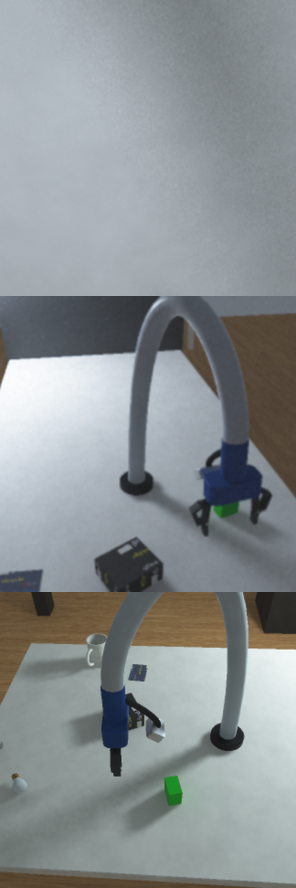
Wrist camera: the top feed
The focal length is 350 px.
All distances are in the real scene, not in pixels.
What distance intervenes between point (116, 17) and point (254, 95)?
0.248ft

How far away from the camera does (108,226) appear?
21.6 centimetres

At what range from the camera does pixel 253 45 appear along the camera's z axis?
160 millimetres

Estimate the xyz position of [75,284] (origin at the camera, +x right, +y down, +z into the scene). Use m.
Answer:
(-0.051, 0.097, 0.247)

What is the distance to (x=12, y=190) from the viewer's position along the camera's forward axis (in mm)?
190

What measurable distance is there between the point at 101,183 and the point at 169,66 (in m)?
0.07

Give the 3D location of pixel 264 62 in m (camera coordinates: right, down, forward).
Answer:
(0.052, -0.038, 0.166)

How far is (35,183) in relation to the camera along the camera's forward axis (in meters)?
0.19

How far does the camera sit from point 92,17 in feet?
0.47

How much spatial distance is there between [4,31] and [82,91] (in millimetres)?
42

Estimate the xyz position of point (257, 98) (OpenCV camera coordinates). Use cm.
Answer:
(5.2, -2.4, 17.6)

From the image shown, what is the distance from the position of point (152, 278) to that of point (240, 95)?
0.481ft

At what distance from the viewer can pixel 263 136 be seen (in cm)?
19.0

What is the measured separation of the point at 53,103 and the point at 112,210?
3.06 inches

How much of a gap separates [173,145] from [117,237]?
0.08 m

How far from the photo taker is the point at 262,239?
24.0 centimetres

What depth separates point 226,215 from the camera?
223 mm

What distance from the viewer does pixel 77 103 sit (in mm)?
165
